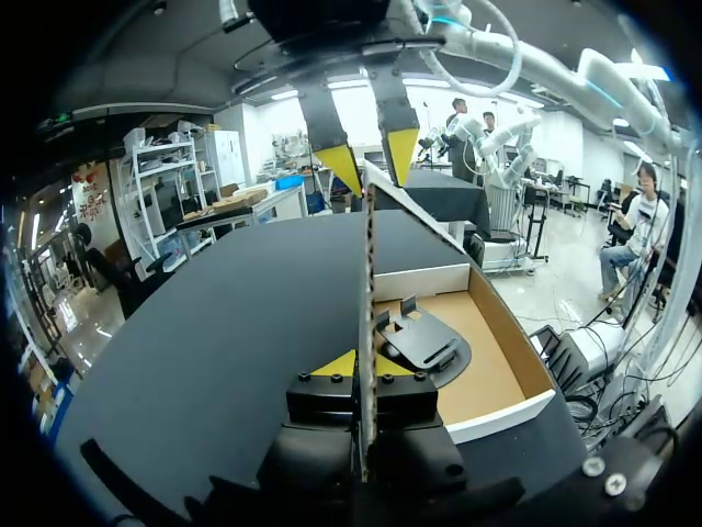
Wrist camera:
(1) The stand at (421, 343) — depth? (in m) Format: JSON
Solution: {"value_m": 0.20}
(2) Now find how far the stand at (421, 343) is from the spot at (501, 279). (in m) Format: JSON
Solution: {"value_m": 1.77}
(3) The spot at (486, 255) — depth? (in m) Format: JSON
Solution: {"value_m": 1.54}
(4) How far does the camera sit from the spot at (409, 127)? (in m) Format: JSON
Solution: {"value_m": 0.12}
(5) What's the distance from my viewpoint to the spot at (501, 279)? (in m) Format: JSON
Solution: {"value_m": 1.60}
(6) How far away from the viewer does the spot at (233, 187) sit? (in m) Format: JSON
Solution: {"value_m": 1.74}
